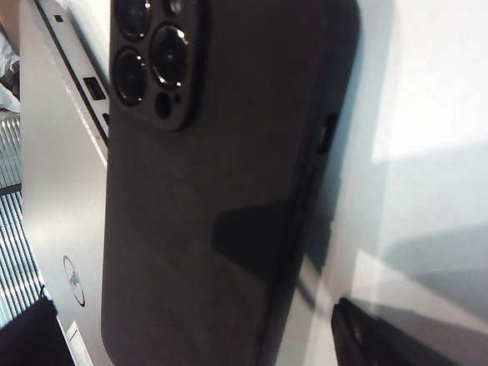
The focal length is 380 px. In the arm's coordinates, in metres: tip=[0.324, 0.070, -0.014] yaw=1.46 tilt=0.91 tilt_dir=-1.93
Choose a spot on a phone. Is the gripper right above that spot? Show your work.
Phone: at (231, 57)
Spot straight below the gripper: (239, 290)
Offset right in the picture ≈ -0.009 m
Offset up in the picture ≈ 0.060 m
Picture right, in the arm's axes = (cos(yaw), sin(yaw)) = (cos(1.46), sin(1.46)) = (0.111, 0.994)
Picture up, in the arm's axes = (-sin(yaw), cos(yaw)) = (-0.994, 0.111)
Move = offset right × picture right + offset up × picture up = -0.009 × (0.111, 0.994) + 0.060 × (-0.994, 0.111) = (-0.061, -0.002) m
New position = tip + move = (0.324, 0.070) + (-0.061, -0.002) = (0.263, 0.068) m
Length of the move = √((-0.061)² + (-0.002)²) = 0.061 m
Lined up (within 0.02 m)? 0.061 ≥ 0.02, so no
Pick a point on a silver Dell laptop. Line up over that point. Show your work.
Silver Dell laptop: at (64, 97)
Spot straight below the gripper: (239, 290)
Offset right in the picture ≈ -0.124 m
Offset up in the picture ≈ 0.036 m
Picture right, in the arm's axes = (cos(yaw), sin(yaw)) = (cos(1.46), sin(1.46)) = (0.111, 0.994)
Picture up, in the arm's axes = (-sin(yaw), cos(yaw)) = (-0.994, 0.111)
Move = offset right × picture right + offset up × picture up = -0.124 × (0.111, 0.994) + 0.036 × (-0.994, 0.111) = (-0.050, -0.119) m
New position = tip + move = (0.324, 0.070) + (-0.050, -0.119) = (0.274, -0.049) m
Length of the move = √((-0.050)² + (-0.119)²) = 0.129 m
Lined up to begin with (within 0.02 m)? 0.129 ≥ 0.02, so no
